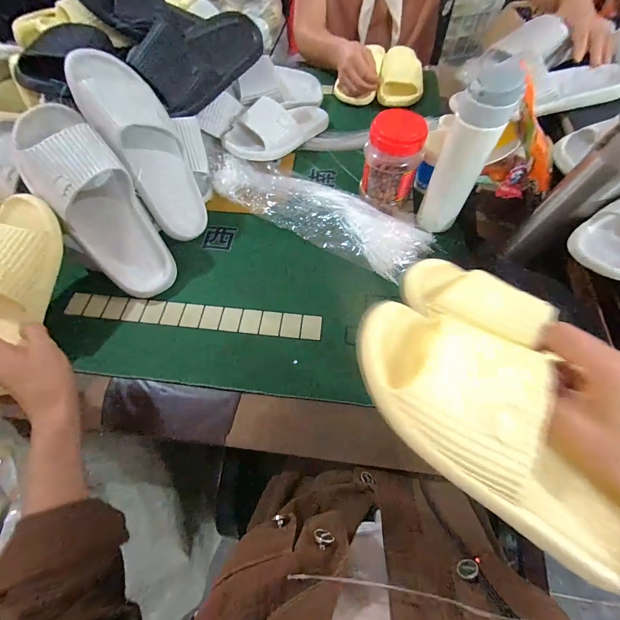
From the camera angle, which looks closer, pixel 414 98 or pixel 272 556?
pixel 272 556

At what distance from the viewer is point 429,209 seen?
49.4 cm

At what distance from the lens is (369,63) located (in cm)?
67.1

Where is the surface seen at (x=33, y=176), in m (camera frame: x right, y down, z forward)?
(-0.382, -0.185, 0.409)

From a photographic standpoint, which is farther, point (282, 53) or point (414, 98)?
point (282, 53)

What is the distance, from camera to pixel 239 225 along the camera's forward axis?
1.773ft

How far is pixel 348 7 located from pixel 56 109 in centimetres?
82.2

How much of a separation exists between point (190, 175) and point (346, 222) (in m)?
0.28

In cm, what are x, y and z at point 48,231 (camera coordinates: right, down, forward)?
(-35.6, -10.7, 40.2)

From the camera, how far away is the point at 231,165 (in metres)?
0.56

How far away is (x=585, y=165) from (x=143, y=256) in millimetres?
612

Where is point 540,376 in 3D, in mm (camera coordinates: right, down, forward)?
(151, 44, 194)

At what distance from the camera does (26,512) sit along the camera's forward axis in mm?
276

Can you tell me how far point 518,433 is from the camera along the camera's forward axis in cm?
17.8

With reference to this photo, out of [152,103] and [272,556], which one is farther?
[152,103]

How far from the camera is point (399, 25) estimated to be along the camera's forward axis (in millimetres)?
804

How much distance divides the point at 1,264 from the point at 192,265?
22.4cm

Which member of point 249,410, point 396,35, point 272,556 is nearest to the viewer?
point 272,556

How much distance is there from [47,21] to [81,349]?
22.68 inches

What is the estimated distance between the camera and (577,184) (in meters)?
0.38

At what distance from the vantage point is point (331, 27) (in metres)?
0.85

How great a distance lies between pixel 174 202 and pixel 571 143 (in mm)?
630

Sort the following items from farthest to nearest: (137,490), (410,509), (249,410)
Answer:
(137,490)
(249,410)
(410,509)
